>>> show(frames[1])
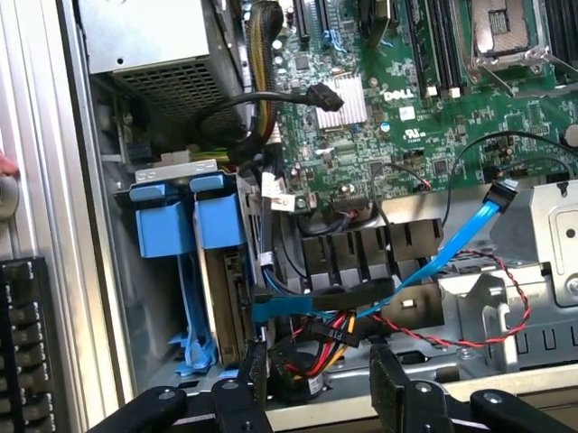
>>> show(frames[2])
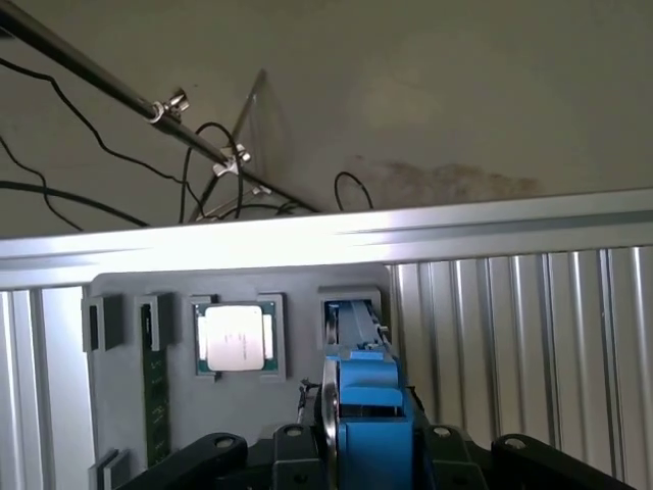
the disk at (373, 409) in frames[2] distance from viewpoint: 10 cm
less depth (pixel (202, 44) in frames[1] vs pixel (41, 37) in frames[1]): Pixel (202, 44) in frames[1]
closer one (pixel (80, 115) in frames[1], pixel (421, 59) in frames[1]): Pixel (80, 115) in frames[1]
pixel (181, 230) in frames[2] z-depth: 29 cm
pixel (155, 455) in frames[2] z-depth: 27 cm
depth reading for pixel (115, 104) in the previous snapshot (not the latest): 20 cm
